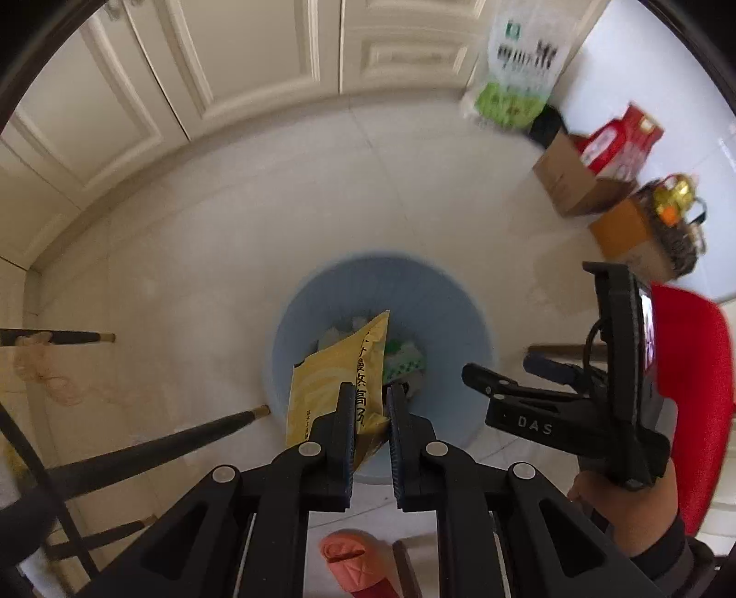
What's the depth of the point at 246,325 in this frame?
0.522m
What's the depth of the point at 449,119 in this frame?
0.685m
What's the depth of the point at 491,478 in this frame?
0.065m
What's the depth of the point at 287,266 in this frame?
0.552m
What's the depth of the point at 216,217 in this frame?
0.559m
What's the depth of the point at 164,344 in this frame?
0.496m
